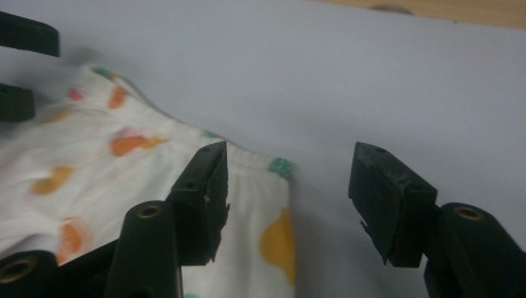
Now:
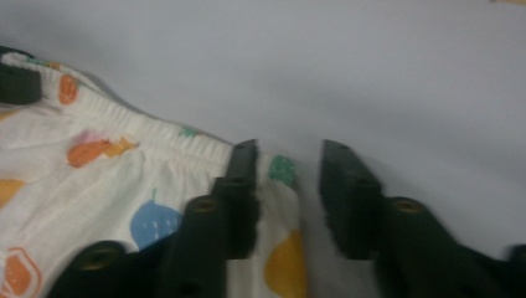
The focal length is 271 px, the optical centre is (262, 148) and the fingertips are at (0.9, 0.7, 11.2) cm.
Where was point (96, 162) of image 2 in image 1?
[133, 152]
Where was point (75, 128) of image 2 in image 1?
[117, 126]
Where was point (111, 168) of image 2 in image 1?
[145, 158]
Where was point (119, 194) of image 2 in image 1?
[152, 179]
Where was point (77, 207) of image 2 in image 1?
[118, 188]
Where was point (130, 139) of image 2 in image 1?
[162, 136]
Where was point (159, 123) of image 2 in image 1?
[186, 126]
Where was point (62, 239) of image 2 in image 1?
[107, 212]
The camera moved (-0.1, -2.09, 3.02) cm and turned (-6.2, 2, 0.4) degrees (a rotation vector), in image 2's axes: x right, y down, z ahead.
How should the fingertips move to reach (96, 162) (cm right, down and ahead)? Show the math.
Match in image 1: (133, 152)
Lens distortion: small
Corrected for the turn = (133, 152) rotated by (6.2, -2, -0.4) degrees = (121, 123)
Disparity in y = 123 − 162 = -39 px
Pixels from centre = 123 − 148 = -25 px
Depth = (focal length × move down − pixels from centre × move ahead) / disparity = (271 × (-2.09) − (-25) × 3.02) / (-39) = (-566.39 − (-75.5)) / (-39) = -490.89 / (-39) = 12.6 cm
Right of the camera = (x − centre x) × depth / focal length = (96 − 262) × 12.6 / 271 = -7.7 cm
Down from the camera = (y − centre y) × depth / focal length = (162 − 148) × 12.6 / 271 = 0.7 cm
From the fingertips = (right, down, depth) − fingertips = (-7.7, 0.7, 12.6) − (0.9, 0.7, 11.2) = (-8.6, 0.0, 1.4) cm
Would the fingertips close on that exact spot? no
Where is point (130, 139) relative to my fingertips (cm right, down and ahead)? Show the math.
Match in image 1: (162, 136)
Lens distortion: small
Corrected for the turn = (162, 136) rotated by (6.2, -2, -0.4) degrees = (150, 107)
Disparity in y = 107 − 139 = -32 px
Pixels from centre = 107 − 148 = -41 px
Depth = (focal length × move down − pixels from centre × move ahead) / disparity = (271 × (-2.09) − (-41) × 3.02) / (-32) = (-566.39 − (-123.82)) / (-32) = -442.57 / (-32) = 13.8 cm
Right of the camera = (x − centre x) × depth / focal length = (130 − 262) × 13.8 / 271 = -6.7 cm
Down from the camera = (y − centre y) × depth / focal length = (139 − 148) × 13.8 / 271 = -0.5 cm
From the fingertips = (right, down, depth) − fingertips = (-6.7, -0.5, 13.8) − (0.9, 0.7, 11.2) = (-7.6, -1.2, 2.6) cm
Would the fingertips close on that exact spot? no
